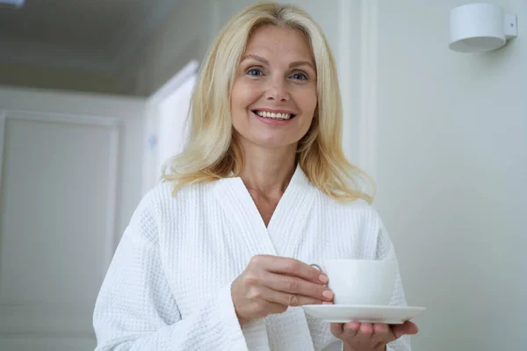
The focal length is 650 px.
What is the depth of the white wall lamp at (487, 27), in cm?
134.7
